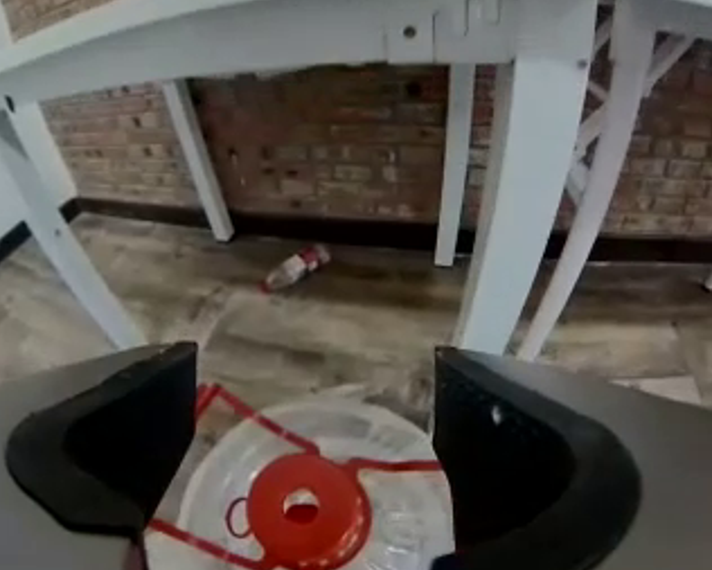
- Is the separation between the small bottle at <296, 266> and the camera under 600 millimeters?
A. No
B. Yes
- A
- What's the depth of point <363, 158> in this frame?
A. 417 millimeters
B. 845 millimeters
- B
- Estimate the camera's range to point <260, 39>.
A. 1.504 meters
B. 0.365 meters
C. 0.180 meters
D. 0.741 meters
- C
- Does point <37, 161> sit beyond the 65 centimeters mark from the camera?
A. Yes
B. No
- A
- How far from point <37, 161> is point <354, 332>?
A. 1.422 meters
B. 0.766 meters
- A
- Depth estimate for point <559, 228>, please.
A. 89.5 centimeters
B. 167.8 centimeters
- A
